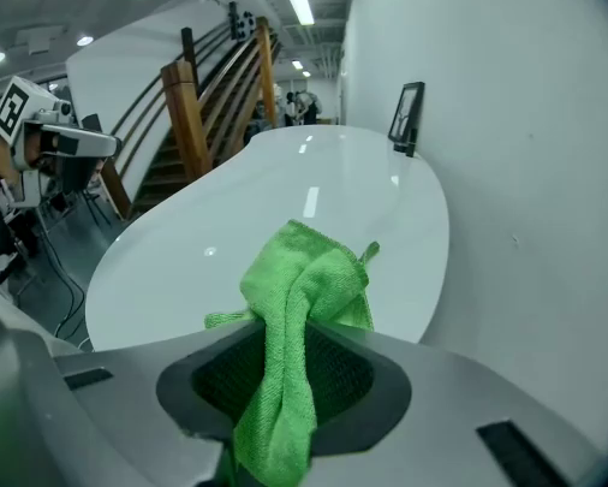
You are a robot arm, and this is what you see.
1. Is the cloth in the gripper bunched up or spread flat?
bunched up
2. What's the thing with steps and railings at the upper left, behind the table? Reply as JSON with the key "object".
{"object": "staircase"}
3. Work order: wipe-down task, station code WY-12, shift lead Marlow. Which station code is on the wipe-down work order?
The station code is WY-12.
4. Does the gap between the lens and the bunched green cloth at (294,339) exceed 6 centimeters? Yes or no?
yes
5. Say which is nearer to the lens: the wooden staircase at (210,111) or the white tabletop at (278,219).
white tabletop
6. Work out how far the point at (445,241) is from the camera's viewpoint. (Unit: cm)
17.6
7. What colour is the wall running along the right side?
The wall on the right is white.
